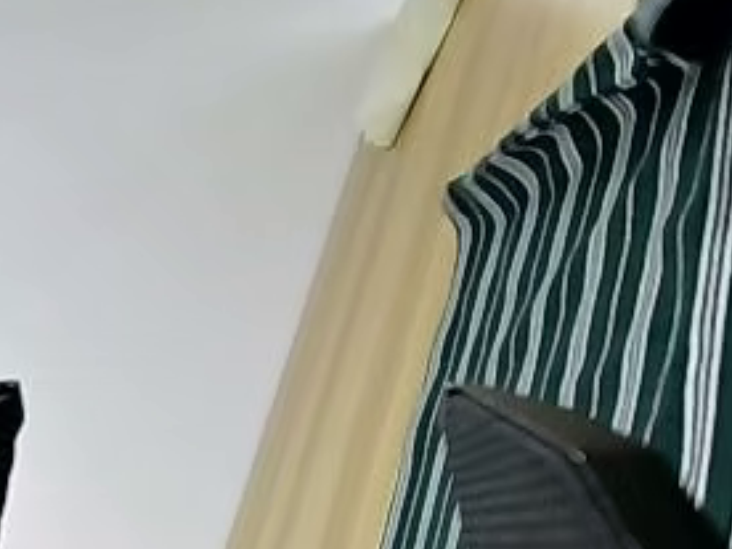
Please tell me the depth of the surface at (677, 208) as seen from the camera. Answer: Looks like 27.5 centimetres.
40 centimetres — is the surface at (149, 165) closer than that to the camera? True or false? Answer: False.
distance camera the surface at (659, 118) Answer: It's roughly 30.5 centimetres from the lens.
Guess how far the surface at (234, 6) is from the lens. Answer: The surface at (234, 6) sits about 85.6 centimetres away.
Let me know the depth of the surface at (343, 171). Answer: Approximately 83.3 centimetres.
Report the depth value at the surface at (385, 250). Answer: 63.0 centimetres.
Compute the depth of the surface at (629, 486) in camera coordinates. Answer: Close to 7.3 centimetres.
